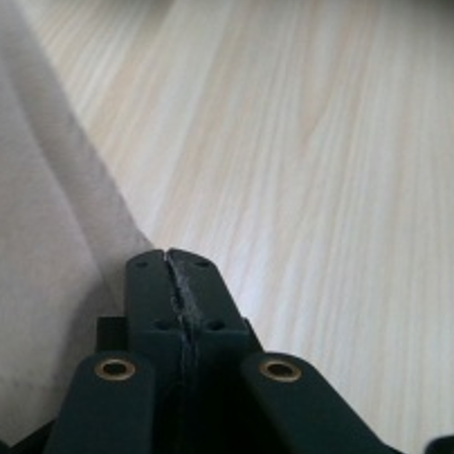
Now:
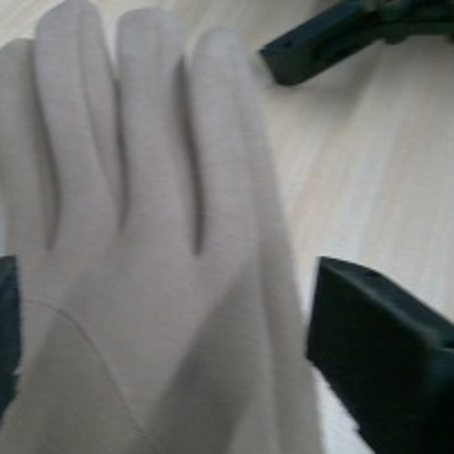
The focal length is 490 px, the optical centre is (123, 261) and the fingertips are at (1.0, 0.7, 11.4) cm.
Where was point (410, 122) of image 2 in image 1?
[232, 34]
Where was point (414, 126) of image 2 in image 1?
[237, 39]
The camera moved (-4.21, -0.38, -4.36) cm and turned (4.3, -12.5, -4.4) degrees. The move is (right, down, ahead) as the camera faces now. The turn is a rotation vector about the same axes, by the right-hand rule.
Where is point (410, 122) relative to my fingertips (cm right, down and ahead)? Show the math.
Match in image 1: (232, 34)
Lens distortion: small
Corrected for the turn = (232, 34) rotated by (-4.3, 12.5, 4.4) degrees = (363, 75)
Shift in x = 363 - 410 = -47 px
Pixels from centre = 363 - 123 = 240 px
Depth = (focal length × move right - pixels from centre × move ahead) / shift = (490 × (-4.21) - 240 × (-4.36)) / (-47) = (-2062.9 - (-1046.4)) / (-47) = -1016.5 / (-47) = 21.6 cm
Right of the camera = (x - centre x) × depth / focal length = (410 - 123) × 21.6 / 490 = 12.7 cm
Down from the camera = (y - centre y) × depth / focal length = (122 - 261) × 21.6 / 490 = -6.1 cm
Offset = (right, down, depth) - fingertips = (12.7, -6.1, 21.6) - (1.0, 0.7, 11.4) = (11.7, -6.8, 10.2) cm
Between the fingers? no
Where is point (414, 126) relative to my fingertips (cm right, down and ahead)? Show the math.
Match in image 1: (237, 39)
Lens distortion: small
Corrected for the turn = (237, 39) rotated by (-4.3, 12.5, 4.4) degrees = (369, 80)
Shift in y = 80 - 126 = -46 px
Pixels from centre = 80 - 261 = -181 px
Depth = (focal length × move down - pixels from centre × move ahead) / shift = (490 × (-0.38) - (-181) × (-4.36)) / (-46) = (-186.2 - 789.16) / (-46) = -975.36 / (-46) = 21.2 cm
Right of the camera = (x - centre x) × depth / focal length = (414 - 123) × 21.2 / 490 = 12.6 cm
Down from the camera = (y - centre y) × depth / focal length = (126 - 261) × 21.2 / 490 = -5.8 cm
Offset = (right, down, depth) - fingertips = (12.6, -5.8, 21.2) - (1.0, 0.7, 11.4) = (11.6, -6.5, 9.8) cm
Between the fingers? no
